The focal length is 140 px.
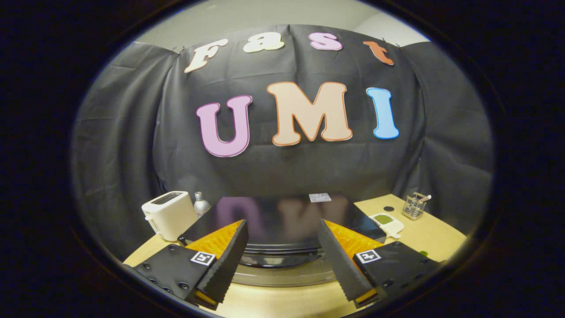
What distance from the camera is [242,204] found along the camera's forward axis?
31.7 centimetres

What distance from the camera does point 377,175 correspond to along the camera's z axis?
2.053 ft

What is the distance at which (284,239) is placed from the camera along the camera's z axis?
194 millimetres

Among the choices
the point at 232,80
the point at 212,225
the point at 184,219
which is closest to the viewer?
the point at 212,225

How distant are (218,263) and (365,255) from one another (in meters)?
0.092

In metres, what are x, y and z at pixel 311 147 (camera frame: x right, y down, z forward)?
(0.110, -0.083, 0.601)

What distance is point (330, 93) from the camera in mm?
552

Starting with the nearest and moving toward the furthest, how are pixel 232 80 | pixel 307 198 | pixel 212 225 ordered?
pixel 212 225 < pixel 307 198 < pixel 232 80

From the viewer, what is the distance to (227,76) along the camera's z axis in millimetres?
543

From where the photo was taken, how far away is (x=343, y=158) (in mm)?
609

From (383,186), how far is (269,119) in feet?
2.283

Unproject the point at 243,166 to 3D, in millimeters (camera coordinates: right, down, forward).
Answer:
(-187, 10, 627)

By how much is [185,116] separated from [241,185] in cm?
51.7

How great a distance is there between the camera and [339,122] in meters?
0.577

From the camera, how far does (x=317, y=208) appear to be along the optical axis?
0.947 feet

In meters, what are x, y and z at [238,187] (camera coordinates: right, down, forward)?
(-0.225, 0.125, 0.651)

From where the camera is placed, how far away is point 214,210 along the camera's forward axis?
0.917 ft

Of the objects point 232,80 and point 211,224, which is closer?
point 211,224

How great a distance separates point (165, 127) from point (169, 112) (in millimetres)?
102

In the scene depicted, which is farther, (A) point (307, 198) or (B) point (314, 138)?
(B) point (314, 138)

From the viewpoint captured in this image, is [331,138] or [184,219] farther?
[331,138]

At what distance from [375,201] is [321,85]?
0.672 m

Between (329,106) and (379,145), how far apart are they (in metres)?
0.332
